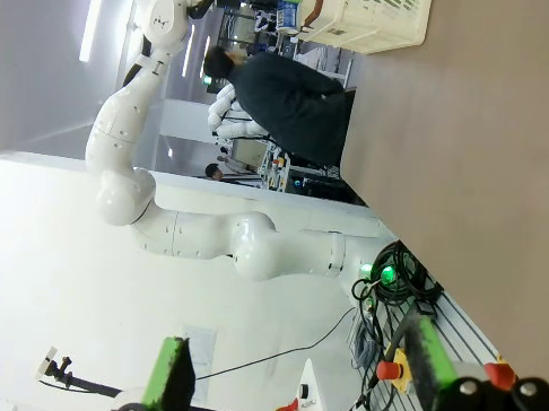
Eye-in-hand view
Which is closer: the point at (x=193, y=171), the point at (x=68, y=194)?
The point at (x=68, y=194) sits closer.

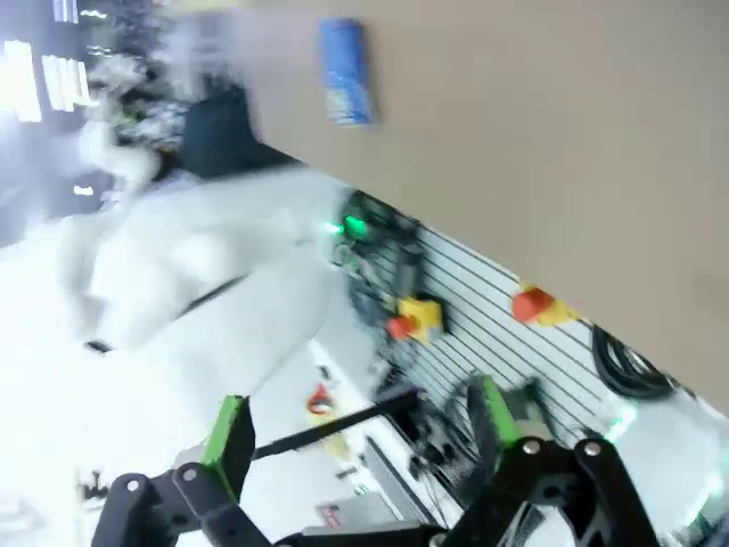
Which is closer: the point at (x=360, y=376), the point at (x=87, y=375)?
The point at (x=360, y=376) sits closer.

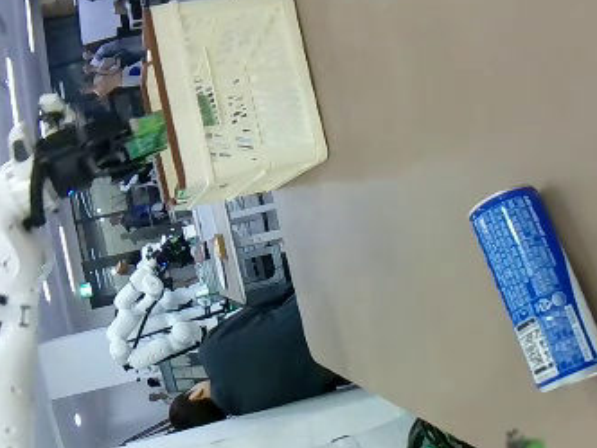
Which is closer: the point at (x=310, y=157), the point at (x=518, y=71)?
The point at (x=518, y=71) sits closer.

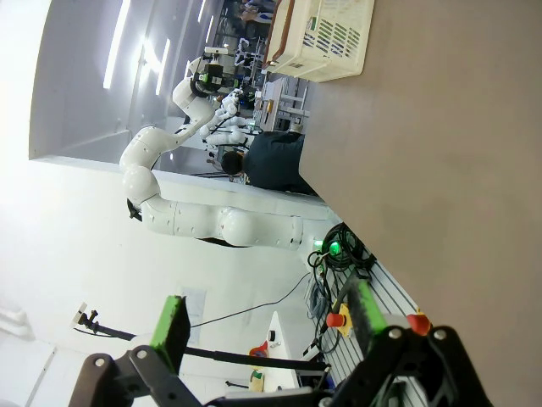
Which is closer: the point at (x=278, y=382), the point at (x=58, y=390)?
The point at (x=278, y=382) sits closer.

